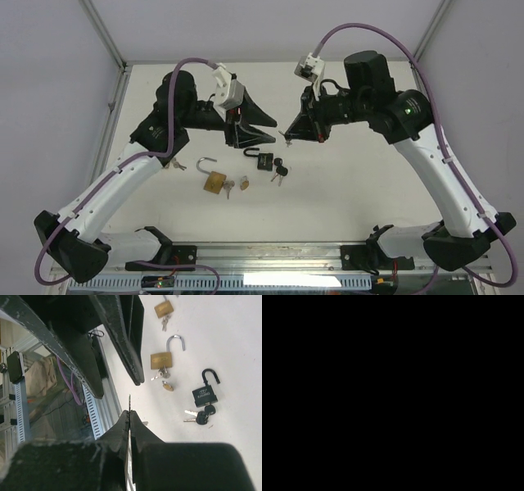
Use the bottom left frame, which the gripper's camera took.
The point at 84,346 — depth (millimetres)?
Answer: I'd say 154 mm.
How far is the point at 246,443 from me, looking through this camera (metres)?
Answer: Maybe 0.396 m.
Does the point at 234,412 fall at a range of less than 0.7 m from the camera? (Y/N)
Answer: Y.
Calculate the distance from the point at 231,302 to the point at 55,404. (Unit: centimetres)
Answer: My estimate is 97.9 cm.
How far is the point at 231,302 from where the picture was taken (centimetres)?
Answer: Depth: 48.3 cm.
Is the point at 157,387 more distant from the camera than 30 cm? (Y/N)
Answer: Y.
